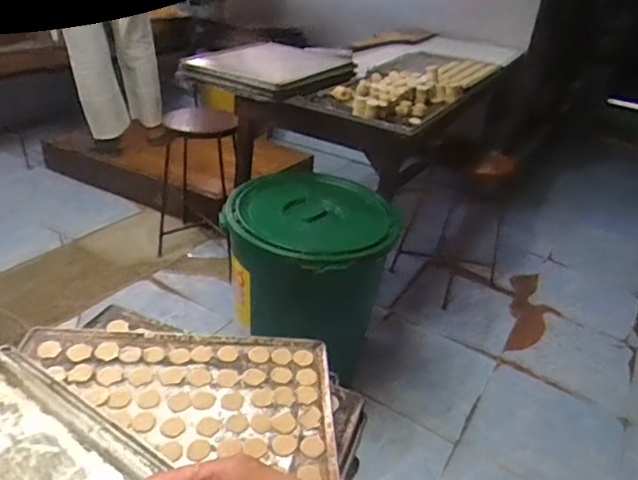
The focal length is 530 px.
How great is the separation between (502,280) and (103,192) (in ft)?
6.177

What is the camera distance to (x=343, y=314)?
1.486 metres

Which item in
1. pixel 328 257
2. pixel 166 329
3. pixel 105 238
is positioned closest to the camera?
pixel 166 329

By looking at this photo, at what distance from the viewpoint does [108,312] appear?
90.5cm

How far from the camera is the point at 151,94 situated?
269.4 centimetres

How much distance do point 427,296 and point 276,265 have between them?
0.875 m

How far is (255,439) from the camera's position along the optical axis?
0.705m

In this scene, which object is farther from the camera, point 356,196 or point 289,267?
point 356,196

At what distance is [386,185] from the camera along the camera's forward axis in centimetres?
155.6

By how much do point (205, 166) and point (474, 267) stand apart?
1216 mm

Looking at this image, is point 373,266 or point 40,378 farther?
point 373,266

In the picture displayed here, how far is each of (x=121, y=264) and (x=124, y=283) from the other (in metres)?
0.145

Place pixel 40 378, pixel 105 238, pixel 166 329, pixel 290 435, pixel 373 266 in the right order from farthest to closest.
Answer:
pixel 105 238 > pixel 373 266 > pixel 166 329 > pixel 290 435 > pixel 40 378

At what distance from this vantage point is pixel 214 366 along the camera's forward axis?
81.0cm

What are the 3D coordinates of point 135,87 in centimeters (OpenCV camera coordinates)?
(-90.6, -75.3, 262.4)

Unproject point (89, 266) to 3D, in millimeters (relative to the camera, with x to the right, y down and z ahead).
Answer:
(-887, 103, 2055)

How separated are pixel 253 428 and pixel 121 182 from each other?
85.66 inches

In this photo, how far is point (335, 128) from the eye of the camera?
1.491 m

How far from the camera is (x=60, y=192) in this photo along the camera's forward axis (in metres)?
2.572

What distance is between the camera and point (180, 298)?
1.933 meters

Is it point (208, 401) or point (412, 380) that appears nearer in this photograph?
point (208, 401)

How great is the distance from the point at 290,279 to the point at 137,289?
785 mm

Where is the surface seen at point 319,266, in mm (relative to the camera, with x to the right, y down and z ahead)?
(1, 62, 1238)
